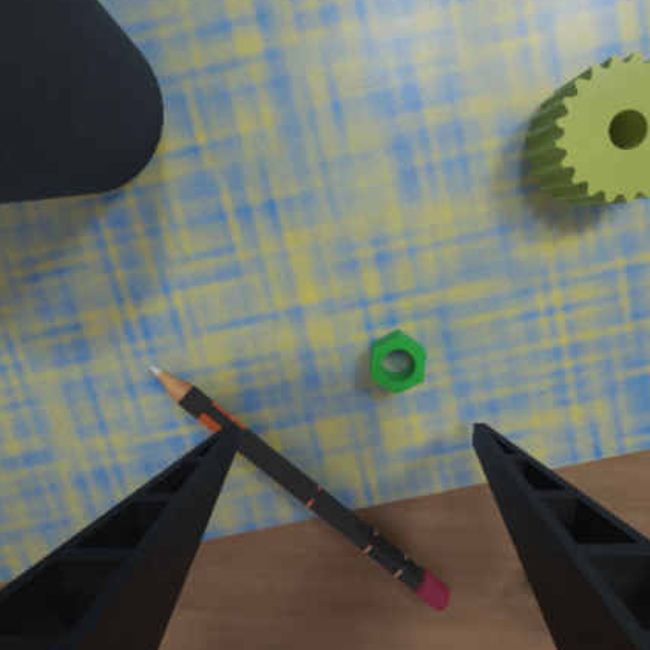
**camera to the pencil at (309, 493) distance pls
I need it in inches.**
5.5 inches

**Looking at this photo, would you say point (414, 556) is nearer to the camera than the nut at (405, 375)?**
no

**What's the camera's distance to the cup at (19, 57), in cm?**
6.2 centimeters

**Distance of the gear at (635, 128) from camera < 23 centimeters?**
yes

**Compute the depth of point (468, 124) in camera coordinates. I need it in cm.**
11.6 centimeters

